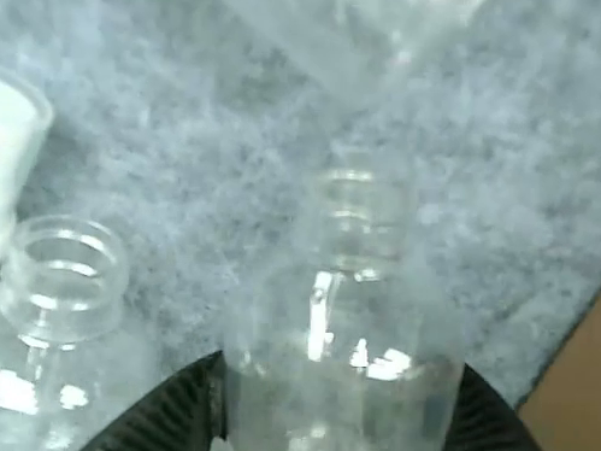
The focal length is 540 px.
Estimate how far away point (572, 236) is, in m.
0.102
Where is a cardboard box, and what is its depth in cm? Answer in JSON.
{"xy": [589, 413], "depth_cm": 10.0}
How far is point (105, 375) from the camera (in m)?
0.118
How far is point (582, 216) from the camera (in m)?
0.100
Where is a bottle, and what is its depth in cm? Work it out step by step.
Position in the image: (342, 340)
Edge pixels: (225, 353), (455, 353)
Size in the image = 455 − 225 = 230 px
True size ≈ 4.8 cm
Distance from the camera = focal length × true size / size in the image = 540 × 4.8 / 230 = 11.3 cm
